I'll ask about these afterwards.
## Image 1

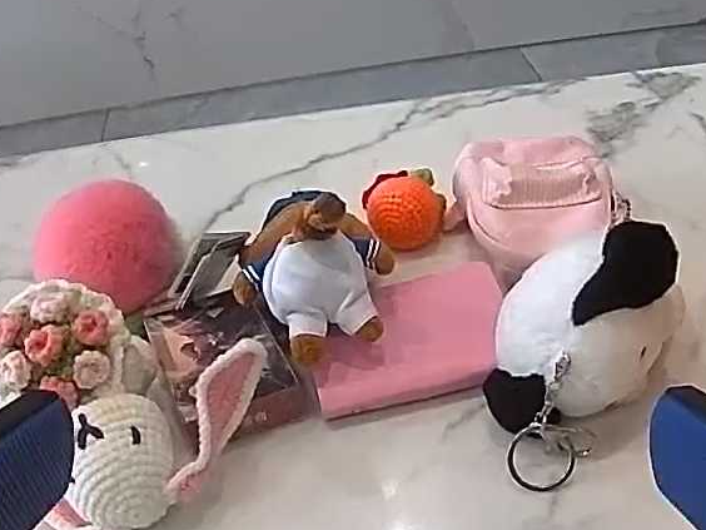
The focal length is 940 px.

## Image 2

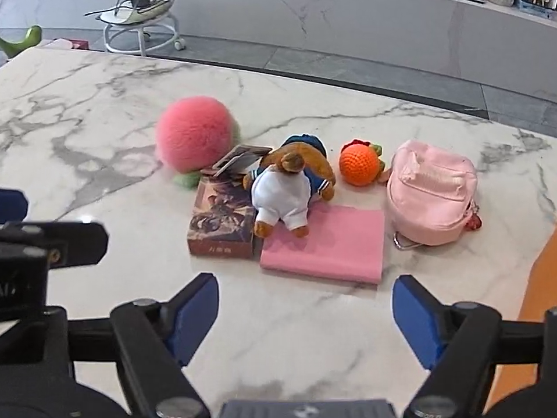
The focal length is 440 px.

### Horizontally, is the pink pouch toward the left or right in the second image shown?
Right

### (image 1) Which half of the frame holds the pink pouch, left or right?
Right

